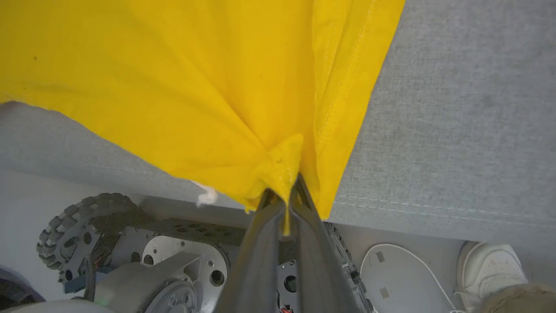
Question: Which is more close to camera, the surface at (163, 184) or the surface at (401, 102)? Reply in plain English.
Answer: Comparing the surface at (163, 184) with the surface at (401, 102), the nearer to the camera is the surface at (401, 102).

Question: What's the camera depth reading for the surface at (308, 61)? Measure in inches. Reply in plain English.
Answer: As far as I can tell, the surface at (308, 61) is 4.7 inches from the camera.

Question: Relative to the camera, is the surface at (398, 106) farther off than the surface at (142, 165)? Yes or no?
Answer: No.

Question: At what distance from the camera does the surface at (447, 162) appear? Measure in inches. Reply in plain English.
Answer: The surface at (447, 162) lies at roughly 4.3 inches from the camera.

Question: What's the spatial distance between the surface at (308, 61) and the surface at (163, 184)? Measure in inches. Reply in plain English.
Answer: The straight-line distance between the surface at (308, 61) and the surface at (163, 184) is 5.2 inches.

